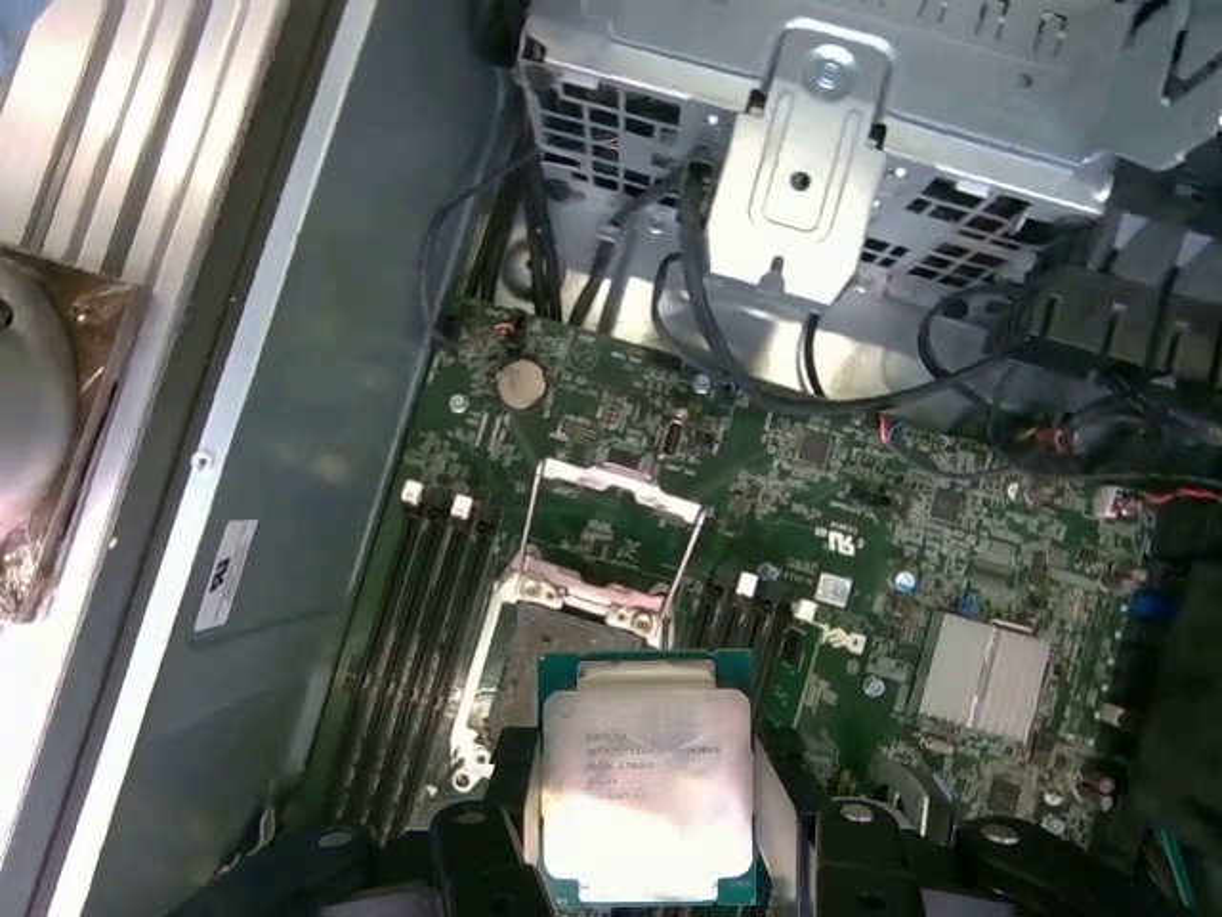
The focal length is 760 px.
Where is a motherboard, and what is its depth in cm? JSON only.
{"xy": [930, 619], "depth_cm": 30.3}
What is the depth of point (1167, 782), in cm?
27.1
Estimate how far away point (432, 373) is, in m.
0.315
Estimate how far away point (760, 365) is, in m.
0.327
